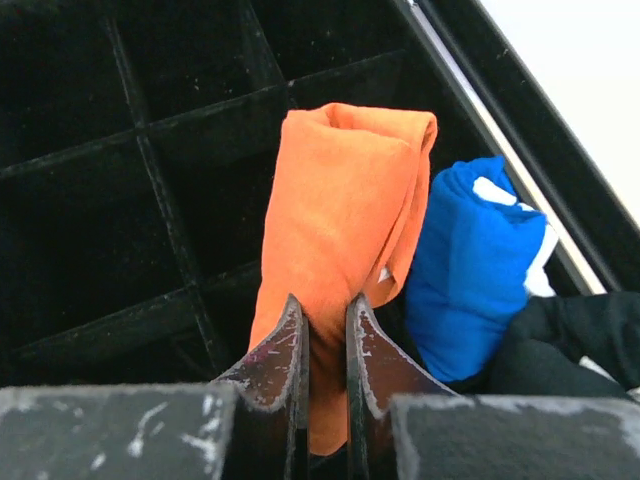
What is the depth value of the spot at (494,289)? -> 17.0 centimeters
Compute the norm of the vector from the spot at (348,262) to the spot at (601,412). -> 9.8 centimeters
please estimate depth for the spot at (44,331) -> 20.3 centimeters
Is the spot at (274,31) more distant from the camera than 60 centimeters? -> no
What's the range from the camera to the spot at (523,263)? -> 16.6 centimeters
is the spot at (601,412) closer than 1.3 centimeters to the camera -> no
